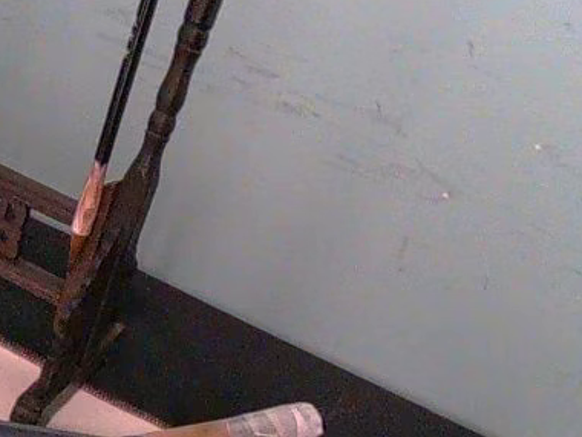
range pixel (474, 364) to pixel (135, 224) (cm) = 28.8
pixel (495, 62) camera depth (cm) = 39.5
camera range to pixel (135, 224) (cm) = 28.7
